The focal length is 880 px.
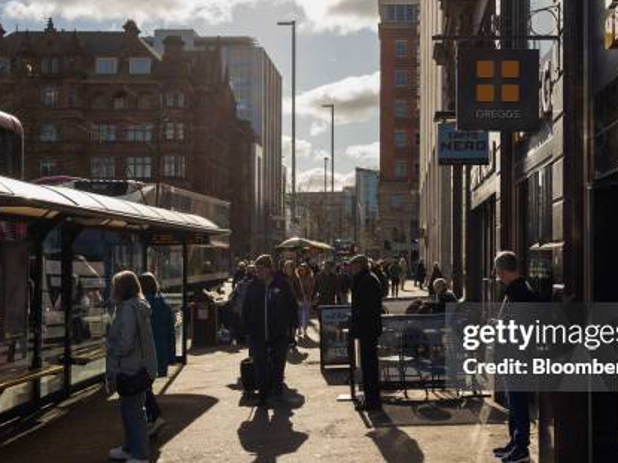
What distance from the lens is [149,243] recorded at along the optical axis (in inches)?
619

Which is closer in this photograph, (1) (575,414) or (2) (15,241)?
(1) (575,414)

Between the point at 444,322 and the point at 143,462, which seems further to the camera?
the point at 444,322

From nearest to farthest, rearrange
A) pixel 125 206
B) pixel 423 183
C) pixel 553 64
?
pixel 553 64 < pixel 125 206 < pixel 423 183

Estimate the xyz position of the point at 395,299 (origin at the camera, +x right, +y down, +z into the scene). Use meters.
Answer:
(1.95, 1.55, 19.77)

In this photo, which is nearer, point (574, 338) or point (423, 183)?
point (574, 338)

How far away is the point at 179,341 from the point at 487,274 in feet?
22.9

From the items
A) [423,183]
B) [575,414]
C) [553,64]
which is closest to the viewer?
[575,414]

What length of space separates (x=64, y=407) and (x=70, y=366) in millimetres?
609

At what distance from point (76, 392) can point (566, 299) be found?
7.54 meters

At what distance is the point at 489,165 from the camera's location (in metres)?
17.1

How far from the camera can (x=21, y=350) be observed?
1022 centimetres

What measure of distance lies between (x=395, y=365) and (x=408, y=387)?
0.41m

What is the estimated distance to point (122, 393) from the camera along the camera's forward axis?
7.87m

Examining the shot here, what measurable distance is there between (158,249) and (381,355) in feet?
37.7

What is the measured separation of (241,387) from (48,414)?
9.77 ft

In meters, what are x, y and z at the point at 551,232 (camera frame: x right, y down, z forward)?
(2.60, 0.02, 9.29)

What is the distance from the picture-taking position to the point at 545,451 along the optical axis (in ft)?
23.2

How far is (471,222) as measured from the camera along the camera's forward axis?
21.2 meters

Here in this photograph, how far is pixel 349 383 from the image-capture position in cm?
1288

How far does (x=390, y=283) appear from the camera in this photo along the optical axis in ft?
122

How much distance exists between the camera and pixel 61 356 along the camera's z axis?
11.6 meters

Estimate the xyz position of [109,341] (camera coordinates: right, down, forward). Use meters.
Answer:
(-1.75, 0.97, 7.85)
